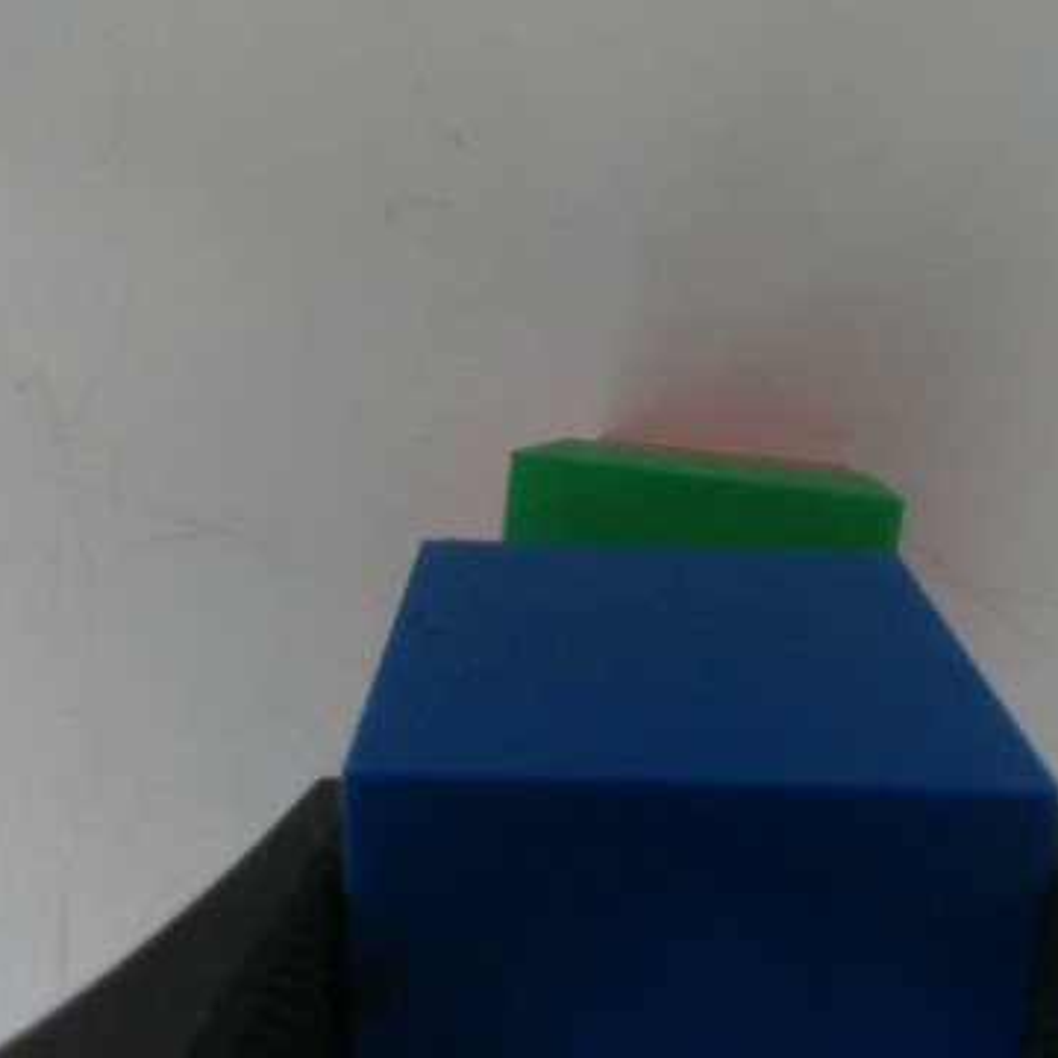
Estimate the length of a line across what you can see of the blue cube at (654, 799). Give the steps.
Real span ≈ 5.1 cm
Edges: (345, 799), (1056, 799)
Span in pixels = 1056 − 345 = 711 px
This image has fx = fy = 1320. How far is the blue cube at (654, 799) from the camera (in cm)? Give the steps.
Distance = focal length × real span / span in pixels = 1320 × 5.1 / 711 = 9.5 cm
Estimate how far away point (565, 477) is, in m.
0.190
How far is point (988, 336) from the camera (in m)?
0.251
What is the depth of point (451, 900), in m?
0.092
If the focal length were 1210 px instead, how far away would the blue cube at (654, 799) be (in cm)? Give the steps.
Distance = focal length × real span / span in pixels = 1210 × 5.1 / 711 = 8.7 cm
